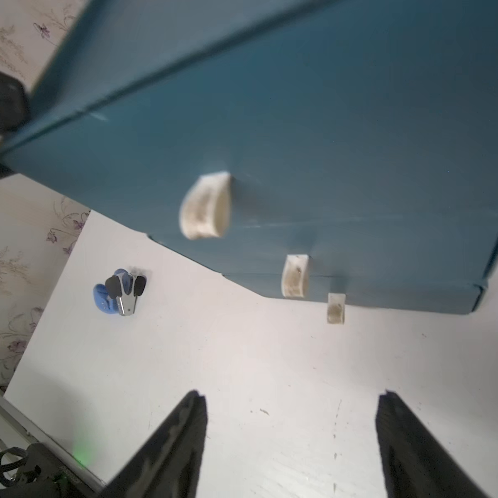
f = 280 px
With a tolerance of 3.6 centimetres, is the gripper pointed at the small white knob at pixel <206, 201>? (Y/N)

N

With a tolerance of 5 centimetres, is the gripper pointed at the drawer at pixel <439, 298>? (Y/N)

N

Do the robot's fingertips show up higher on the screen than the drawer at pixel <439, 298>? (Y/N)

N

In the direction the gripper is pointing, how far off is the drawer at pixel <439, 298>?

Approx. 3.4 inches

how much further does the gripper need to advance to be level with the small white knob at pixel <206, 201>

Approx. 1.0 inches

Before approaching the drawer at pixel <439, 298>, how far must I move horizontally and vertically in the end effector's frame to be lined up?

3.9 inches to the right / 0.8 inches down

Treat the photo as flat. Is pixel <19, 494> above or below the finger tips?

Below

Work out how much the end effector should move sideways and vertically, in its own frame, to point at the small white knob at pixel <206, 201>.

1.0 inches to the left / 2.4 inches up

